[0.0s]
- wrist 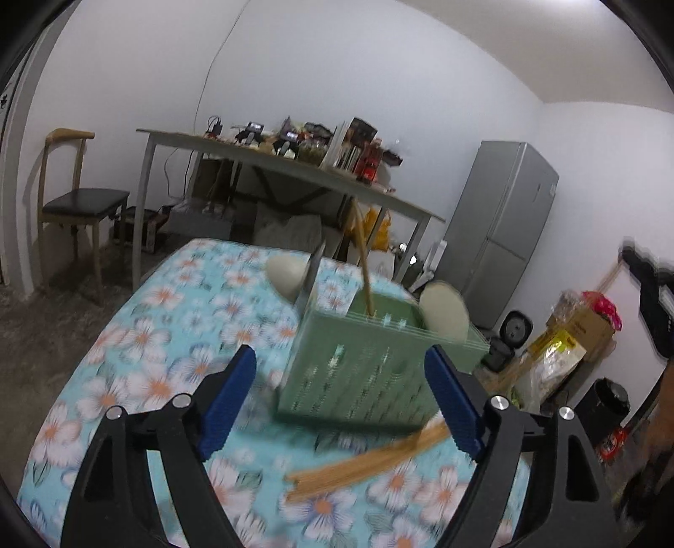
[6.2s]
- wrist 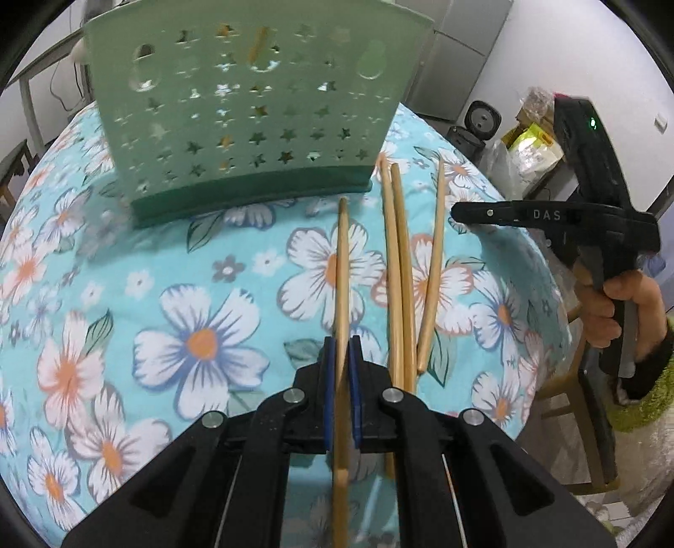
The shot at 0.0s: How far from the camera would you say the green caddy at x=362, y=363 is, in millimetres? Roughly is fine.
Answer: 200
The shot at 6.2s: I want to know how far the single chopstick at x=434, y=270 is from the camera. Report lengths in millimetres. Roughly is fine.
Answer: 153
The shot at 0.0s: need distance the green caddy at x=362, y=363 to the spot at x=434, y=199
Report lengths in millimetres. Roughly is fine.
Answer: 2238
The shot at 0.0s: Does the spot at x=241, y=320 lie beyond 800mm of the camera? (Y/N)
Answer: N.
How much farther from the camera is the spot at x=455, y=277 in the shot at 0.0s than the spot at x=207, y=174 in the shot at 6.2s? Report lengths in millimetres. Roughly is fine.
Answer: 1821
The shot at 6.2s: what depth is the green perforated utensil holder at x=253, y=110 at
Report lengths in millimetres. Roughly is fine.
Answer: 105
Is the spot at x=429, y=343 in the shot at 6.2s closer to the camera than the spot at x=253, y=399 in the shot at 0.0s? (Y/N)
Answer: Y.
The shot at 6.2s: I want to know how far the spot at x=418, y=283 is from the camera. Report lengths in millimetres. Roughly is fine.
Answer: 147
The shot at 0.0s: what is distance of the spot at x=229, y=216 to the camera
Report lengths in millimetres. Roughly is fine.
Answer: 1056
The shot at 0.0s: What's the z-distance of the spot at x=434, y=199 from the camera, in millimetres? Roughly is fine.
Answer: 2106
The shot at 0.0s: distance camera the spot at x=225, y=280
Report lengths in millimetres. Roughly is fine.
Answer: 409
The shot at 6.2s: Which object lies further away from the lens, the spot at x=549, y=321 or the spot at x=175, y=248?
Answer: spot at x=549, y=321
